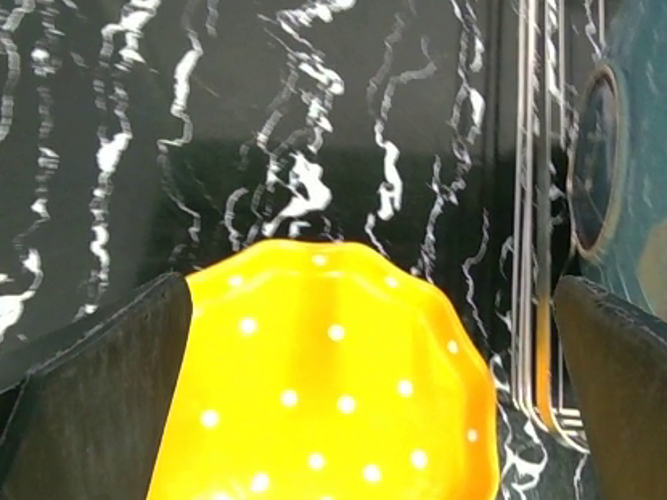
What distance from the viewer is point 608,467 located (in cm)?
11.6

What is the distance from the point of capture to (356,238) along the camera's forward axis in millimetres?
397

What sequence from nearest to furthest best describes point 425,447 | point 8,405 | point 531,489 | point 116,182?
point 8,405
point 425,447
point 531,489
point 116,182

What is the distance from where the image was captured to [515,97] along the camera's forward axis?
42.6 cm

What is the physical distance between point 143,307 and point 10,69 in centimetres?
35.8

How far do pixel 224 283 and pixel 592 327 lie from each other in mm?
245

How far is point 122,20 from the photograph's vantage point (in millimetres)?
424

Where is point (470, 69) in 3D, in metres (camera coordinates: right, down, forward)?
(0.096, -0.127, 0.429)

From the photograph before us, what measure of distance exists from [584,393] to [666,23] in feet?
0.628

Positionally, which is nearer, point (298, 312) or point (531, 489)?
point (298, 312)

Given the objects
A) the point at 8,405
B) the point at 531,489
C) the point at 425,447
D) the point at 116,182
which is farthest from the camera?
the point at 116,182

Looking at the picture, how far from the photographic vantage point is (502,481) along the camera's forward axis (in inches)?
14.47

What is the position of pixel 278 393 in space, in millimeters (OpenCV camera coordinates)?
(-28, 74, 333)

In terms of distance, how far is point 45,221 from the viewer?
1.279ft

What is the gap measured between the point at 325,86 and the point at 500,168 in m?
0.131

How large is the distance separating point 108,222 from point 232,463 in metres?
0.165

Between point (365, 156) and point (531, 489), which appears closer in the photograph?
point (531, 489)

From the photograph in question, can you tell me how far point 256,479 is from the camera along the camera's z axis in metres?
0.320

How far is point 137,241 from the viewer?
0.390m

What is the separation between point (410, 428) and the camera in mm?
328

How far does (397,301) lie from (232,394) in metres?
0.099

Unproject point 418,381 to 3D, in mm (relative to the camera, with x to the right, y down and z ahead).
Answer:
(46, 70, 335)

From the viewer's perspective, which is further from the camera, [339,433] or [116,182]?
[116,182]
